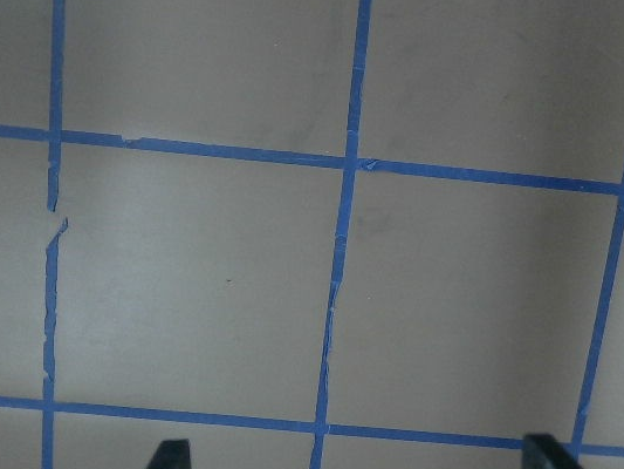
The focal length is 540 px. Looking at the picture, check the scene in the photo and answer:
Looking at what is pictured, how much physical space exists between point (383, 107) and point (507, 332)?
0.226 meters

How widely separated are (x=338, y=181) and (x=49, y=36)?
260mm

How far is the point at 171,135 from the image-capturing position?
17.78 inches

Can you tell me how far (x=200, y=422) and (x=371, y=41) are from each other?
36.3 cm

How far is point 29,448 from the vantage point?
1.609 feet

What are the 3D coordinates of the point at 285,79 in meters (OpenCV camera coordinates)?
(-0.022, -0.127, 0.446)

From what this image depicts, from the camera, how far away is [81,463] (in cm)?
49.4

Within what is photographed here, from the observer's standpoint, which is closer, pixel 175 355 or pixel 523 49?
pixel 523 49

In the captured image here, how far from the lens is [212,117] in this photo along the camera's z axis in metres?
0.450

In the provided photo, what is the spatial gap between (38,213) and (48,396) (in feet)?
0.540

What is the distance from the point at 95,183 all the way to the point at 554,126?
15.26 inches

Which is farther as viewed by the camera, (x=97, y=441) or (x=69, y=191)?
(x=97, y=441)

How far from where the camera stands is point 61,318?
47.3 cm

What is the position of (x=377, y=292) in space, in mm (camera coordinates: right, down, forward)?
(58, 51, 473)

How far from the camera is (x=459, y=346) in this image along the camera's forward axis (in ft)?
1.577

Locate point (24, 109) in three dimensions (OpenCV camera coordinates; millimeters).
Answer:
(-236, -102, 447)

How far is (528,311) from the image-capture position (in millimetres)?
477

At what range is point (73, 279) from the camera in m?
0.468

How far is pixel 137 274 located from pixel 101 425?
145mm

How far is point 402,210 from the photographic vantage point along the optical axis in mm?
463

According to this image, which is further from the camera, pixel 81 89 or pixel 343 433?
pixel 343 433
